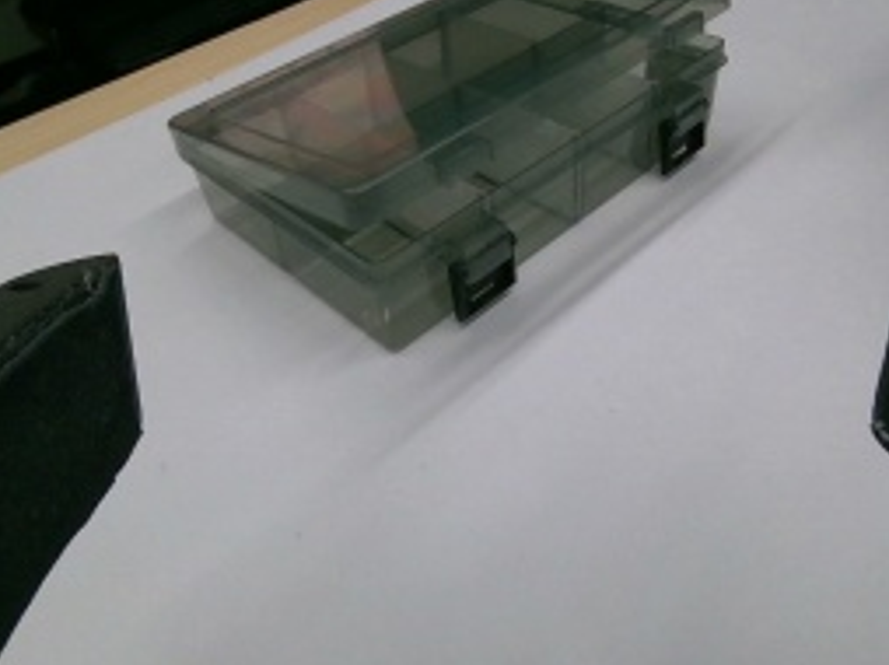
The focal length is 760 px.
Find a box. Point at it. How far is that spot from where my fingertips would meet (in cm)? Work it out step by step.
Where the fingertips would meet: at (522, 292), depth ≈ 11.2 cm
Box: at (442, 173), depth ≈ 24.7 cm
Ahead = object depth - fingertip depth = 24.7 - 11.2 = 13.5 cm
Right of the fingertips ≈ -1.4 cm
Down from the fingertips ≈ -3.6 cm
Straight-line distance = sqrt(ahead^2 + right^2 + down^2) = sqrt(13.5^2 + (-1.4)^2 + (-3.6)^2) = 14.0 cm
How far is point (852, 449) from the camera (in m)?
0.214
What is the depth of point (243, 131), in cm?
32.0
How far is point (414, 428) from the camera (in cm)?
23.5
